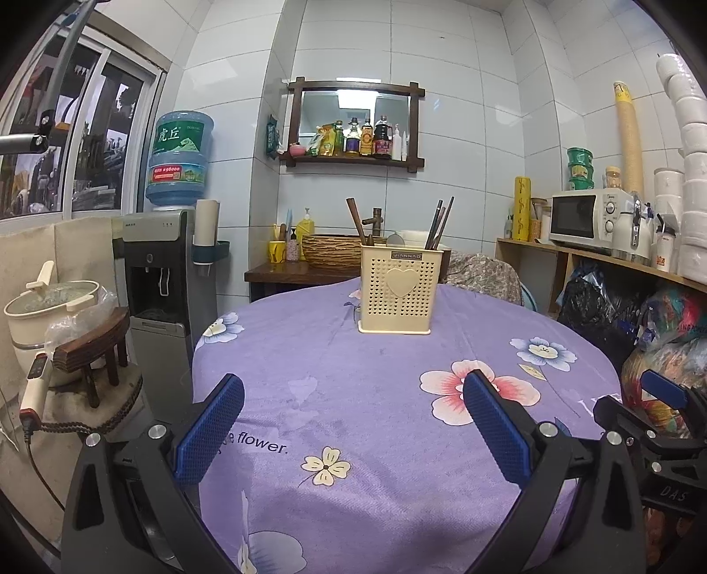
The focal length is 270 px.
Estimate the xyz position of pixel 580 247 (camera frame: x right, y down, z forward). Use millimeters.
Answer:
(975, -210, 852)

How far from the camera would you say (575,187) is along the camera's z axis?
875 millimetres

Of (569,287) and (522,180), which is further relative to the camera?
(522,180)

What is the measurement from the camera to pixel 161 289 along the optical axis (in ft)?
2.726

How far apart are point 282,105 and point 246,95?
1.182 ft

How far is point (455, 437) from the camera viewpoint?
0.227 m

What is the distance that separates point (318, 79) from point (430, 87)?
26.12 inches

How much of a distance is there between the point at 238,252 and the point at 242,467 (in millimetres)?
1025

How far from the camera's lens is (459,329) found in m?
0.513

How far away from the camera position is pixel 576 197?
2.721 ft

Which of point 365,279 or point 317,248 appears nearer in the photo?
point 365,279

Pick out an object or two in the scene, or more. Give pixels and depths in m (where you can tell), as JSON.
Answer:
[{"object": "white microwave", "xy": [583, 216]}, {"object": "water dispenser", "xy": [161, 260]}, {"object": "purple flowered tablecloth", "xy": [375, 375], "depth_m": 0.344}, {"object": "wooden wall shelf", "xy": [353, 160], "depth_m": 1.273}, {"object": "cream utensil holder", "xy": [400, 289], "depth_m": 0.462}]

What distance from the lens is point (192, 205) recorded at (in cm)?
89.4

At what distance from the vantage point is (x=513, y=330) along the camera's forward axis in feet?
1.679

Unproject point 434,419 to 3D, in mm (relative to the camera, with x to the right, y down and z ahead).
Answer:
(84, 130, 256)

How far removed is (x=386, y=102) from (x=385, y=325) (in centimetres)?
140.6

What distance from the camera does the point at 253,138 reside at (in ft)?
3.106

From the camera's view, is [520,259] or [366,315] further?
[520,259]
